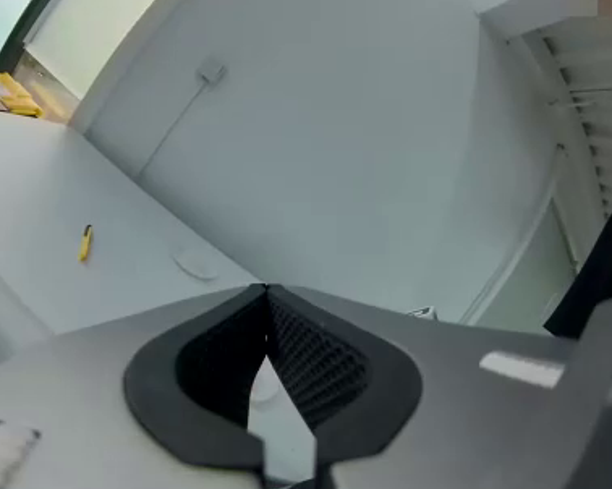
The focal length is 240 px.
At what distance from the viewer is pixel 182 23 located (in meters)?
0.565

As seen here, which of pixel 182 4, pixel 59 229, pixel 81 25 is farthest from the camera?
pixel 81 25

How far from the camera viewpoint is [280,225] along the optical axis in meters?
0.965

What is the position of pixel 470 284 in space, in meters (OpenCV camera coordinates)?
(0.962, 0.275, 1.391)

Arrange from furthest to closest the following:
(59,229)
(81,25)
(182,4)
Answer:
(81,25) → (182,4) → (59,229)

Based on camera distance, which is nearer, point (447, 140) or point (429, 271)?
point (447, 140)

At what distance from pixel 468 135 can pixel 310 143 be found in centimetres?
80.8

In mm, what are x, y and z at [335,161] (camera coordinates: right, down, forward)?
(123, -317, 911)

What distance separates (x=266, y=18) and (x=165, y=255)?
892 mm

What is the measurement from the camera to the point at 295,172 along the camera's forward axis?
893 millimetres

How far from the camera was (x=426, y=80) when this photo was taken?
2.838 feet

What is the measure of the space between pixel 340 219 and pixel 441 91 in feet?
2.419

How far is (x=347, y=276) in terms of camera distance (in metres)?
1.133

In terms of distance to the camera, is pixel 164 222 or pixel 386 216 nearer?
pixel 164 222

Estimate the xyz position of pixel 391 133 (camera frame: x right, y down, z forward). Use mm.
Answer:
(364, -434, 920)

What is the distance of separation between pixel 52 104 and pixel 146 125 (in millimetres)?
977

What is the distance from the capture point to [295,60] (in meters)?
0.723

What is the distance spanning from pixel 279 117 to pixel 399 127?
507 mm

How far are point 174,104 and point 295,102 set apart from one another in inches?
18.07

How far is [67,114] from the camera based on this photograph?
856 millimetres

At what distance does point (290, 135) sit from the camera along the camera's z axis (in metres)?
0.832

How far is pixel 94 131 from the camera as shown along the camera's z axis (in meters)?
0.649
